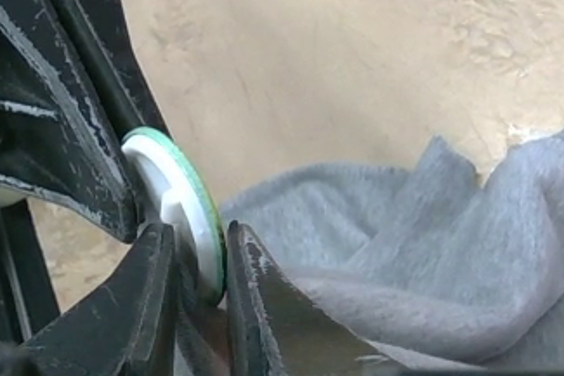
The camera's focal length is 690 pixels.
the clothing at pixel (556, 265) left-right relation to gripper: Right.
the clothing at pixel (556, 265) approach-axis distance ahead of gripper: 2.2 inches.
